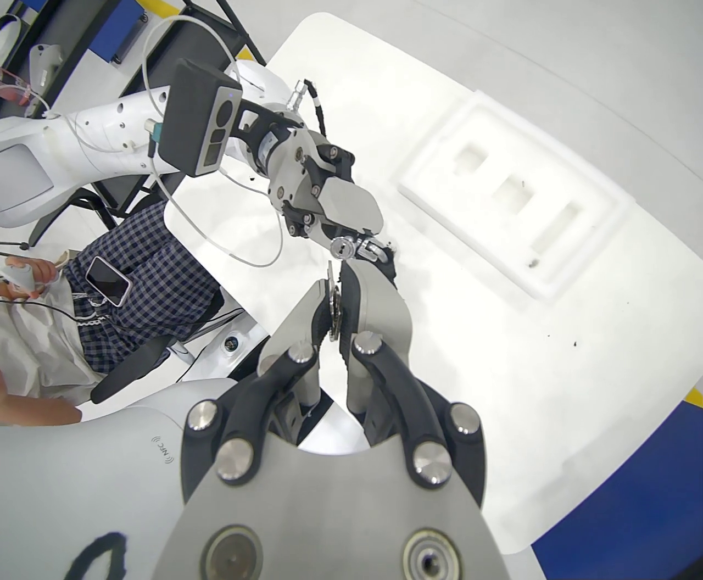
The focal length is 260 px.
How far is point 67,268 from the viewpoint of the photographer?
66.9 cm

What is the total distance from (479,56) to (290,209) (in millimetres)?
1346

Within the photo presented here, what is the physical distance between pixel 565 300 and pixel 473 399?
0.759 ft

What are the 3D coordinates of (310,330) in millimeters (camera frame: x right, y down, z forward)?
(-12, 19, 97)

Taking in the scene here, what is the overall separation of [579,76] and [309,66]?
1161 millimetres

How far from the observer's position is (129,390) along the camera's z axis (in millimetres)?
1263

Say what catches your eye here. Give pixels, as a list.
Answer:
- thin white cable [253,265]

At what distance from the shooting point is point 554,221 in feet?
1.312

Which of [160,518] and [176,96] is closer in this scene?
[176,96]

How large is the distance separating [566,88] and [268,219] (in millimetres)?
1299

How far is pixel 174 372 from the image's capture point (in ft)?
3.959

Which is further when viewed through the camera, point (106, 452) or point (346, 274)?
point (106, 452)

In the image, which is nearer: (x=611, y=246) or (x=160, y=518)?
(x=160, y=518)

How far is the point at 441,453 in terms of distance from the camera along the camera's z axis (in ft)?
0.188

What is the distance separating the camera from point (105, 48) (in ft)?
4.463

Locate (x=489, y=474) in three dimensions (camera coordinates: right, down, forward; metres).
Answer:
(0.258, 0.344, 0.431)

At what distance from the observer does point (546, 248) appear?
0.401 m

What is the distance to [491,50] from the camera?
102.5 centimetres
